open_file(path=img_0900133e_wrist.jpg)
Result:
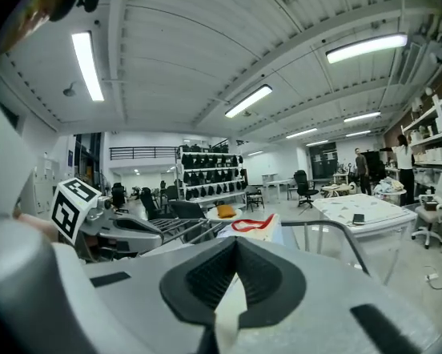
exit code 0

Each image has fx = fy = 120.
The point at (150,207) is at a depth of 2.48 meters.
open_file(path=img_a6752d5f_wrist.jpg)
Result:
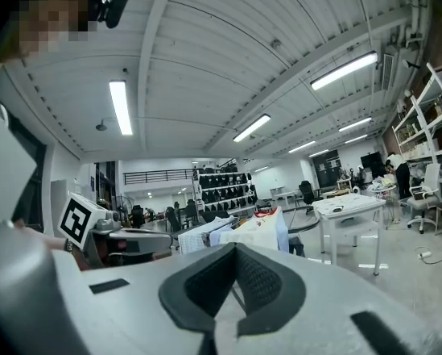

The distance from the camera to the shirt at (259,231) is 0.52 meters.
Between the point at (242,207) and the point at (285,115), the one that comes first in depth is the point at (285,115).
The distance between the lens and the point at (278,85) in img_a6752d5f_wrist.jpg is 1.66 meters.
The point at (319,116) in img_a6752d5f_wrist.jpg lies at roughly 2.59 meters from the camera.
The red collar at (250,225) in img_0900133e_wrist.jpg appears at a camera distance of 0.51 meters.
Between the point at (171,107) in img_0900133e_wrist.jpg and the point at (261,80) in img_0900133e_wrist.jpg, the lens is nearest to the point at (261,80) in img_0900133e_wrist.jpg.
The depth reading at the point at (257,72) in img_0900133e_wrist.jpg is 1.48 meters.
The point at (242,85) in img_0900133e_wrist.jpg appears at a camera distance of 1.81 meters.
